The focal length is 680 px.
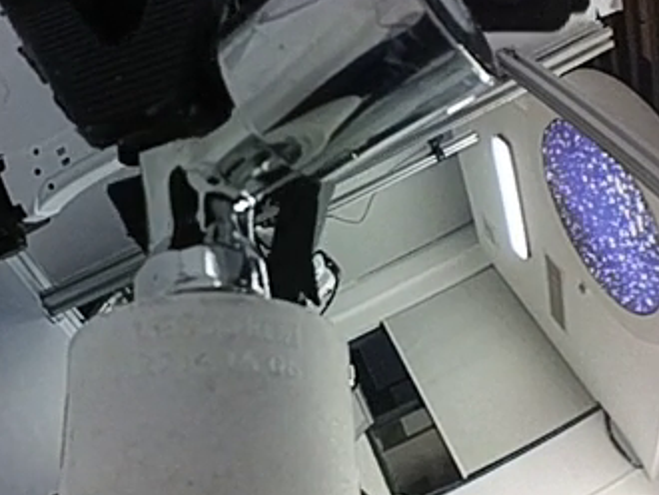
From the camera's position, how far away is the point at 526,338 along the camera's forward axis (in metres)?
5.703

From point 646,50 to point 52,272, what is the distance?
2613mm

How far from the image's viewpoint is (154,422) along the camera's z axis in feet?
0.230

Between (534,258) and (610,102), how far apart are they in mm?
2411

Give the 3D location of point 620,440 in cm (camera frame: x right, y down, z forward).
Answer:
(225.6, 149.4, 482.2)

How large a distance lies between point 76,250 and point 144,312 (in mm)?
855

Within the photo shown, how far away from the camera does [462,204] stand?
5.951 metres

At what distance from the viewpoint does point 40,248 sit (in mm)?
854

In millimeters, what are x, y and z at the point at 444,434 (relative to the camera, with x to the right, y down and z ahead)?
(963, 1526, 5424)

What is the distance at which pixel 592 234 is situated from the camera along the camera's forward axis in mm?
3458

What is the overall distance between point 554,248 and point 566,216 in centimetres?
101.6

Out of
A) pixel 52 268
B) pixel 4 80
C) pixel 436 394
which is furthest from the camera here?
pixel 436 394

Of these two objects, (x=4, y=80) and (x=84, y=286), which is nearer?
(x=4, y=80)

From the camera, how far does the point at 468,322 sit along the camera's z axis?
6.022 m

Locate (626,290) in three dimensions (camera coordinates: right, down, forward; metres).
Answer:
(1.561, 0.249, 3.365)

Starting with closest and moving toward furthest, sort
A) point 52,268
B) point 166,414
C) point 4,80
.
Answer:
point 166,414, point 4,80, point 52,268

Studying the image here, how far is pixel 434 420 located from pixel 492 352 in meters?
0.762

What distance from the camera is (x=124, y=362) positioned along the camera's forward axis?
75 millimetres

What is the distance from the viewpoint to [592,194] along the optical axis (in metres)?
3.246

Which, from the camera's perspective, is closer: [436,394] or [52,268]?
[52,268]

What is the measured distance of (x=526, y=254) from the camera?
5.215m

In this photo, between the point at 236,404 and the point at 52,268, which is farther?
the point at 52,268
